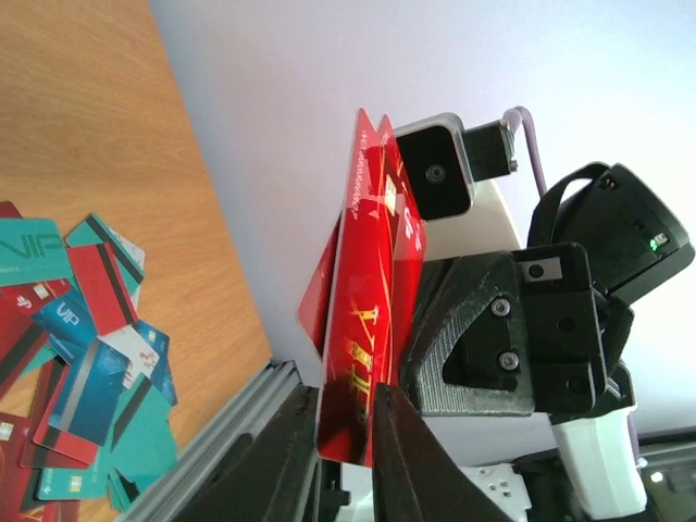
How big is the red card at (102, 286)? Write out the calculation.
Actual span ≈ 8.5 cm
Edges: (86, 246), (119, 329)
Span in pixels = √((119 - 86)² + (329 - 246)²) = 89 px
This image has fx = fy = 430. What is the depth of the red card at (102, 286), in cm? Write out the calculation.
Depth = focal length × actual span / span in pixels = 430 × 8.5 / 89 = 41.1 cm
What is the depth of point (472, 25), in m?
0.608
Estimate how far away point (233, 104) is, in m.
0.688
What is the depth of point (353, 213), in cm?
10.6
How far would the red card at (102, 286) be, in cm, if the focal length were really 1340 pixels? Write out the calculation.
Depth = focal length × actual span / span in pixels = 1340 × 8.5 / 89 = 128.0 cm
